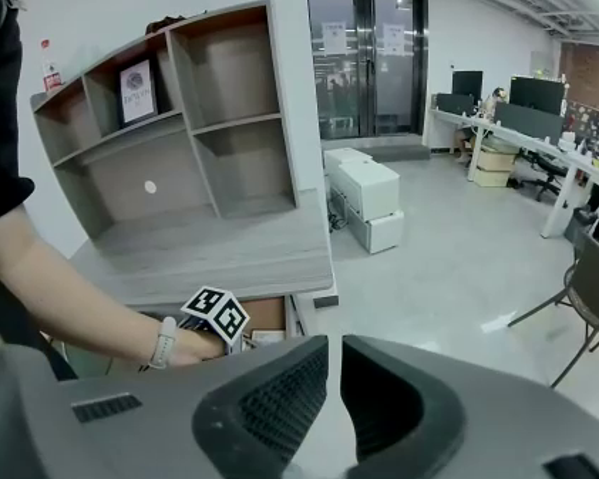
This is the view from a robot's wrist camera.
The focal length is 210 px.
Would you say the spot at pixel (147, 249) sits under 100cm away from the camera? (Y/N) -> Y
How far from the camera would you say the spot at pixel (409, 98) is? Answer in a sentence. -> In this image, the depth of the spot at pixel (409, 98) is roughly 278.7cm.
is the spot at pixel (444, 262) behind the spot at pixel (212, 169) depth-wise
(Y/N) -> Y
